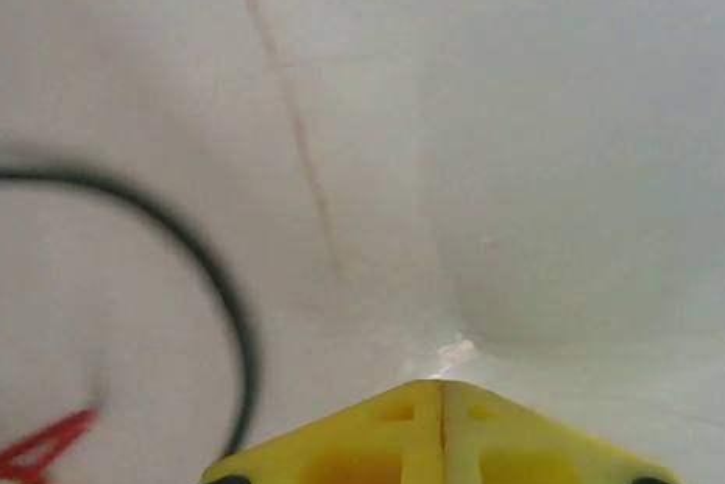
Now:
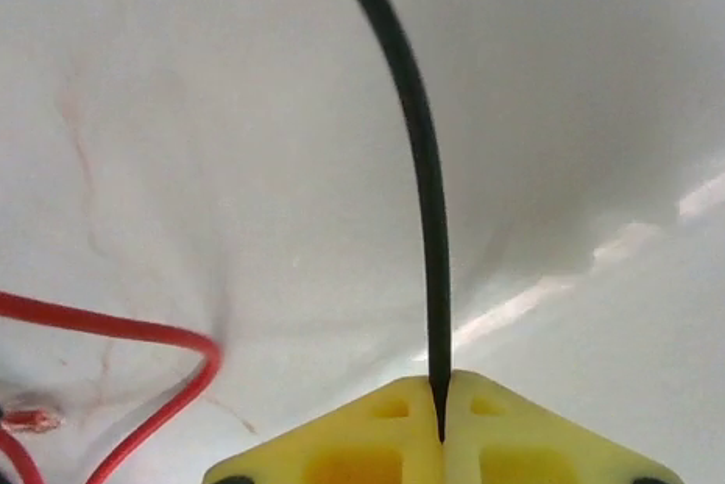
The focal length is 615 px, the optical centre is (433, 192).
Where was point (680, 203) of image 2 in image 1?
hidden
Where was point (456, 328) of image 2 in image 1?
hidden
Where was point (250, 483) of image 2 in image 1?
on the gripper
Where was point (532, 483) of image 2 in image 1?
on the gripper
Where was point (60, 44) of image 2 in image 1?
out of view
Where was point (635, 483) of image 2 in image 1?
on the gripper
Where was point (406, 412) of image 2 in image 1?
on the gripper
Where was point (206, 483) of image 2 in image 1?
on the gripper
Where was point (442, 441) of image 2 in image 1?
on the gripper
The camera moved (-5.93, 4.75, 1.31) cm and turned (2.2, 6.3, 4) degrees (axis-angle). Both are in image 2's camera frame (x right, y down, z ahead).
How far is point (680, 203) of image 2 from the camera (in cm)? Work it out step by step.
Same point in image 1: hidden, so can't triangulate
Depth: about 9.8 cm
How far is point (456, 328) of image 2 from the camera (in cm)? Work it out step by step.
Same point in image 1: hidden, so can't triangulate
Depth: about 11.5 cm
